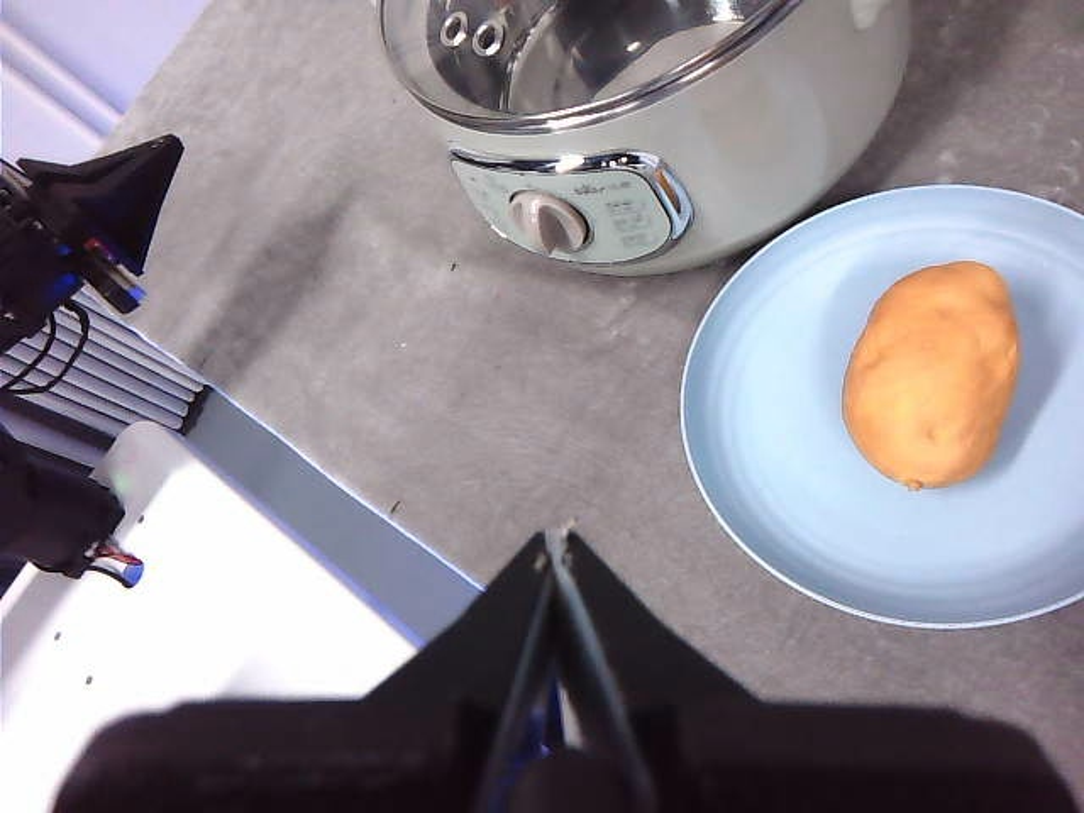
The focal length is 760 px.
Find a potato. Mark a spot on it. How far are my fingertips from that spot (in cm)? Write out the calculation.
Where the fingertips would meet: at (554, 551), depth ≈ 13.4 cm
Potato: at (935, 375), depth ≈ 28.8 cm
Ahead = object depth - fingertip depth = 28.8 - 13.4 = 15.4 cm
Right of the fingertips ≈ 14.3 cm
Down from the fingertips ≈ -3.7 cm
Distance = sqrt(ahead^2 + right^2 + down^2) = sqrt(15.4^2 + 14.3^2 + (-3.7)^2) = 21.3 cm
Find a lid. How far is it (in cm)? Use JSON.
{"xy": [559, 58], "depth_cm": 47.6}
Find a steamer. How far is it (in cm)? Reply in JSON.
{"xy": [678, 153], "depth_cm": 32.2}
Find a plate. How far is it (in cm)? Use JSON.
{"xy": [763, 459], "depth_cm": 35.9}
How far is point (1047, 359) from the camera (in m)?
0.327
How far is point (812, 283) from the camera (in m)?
0.380
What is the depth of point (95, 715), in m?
0.483
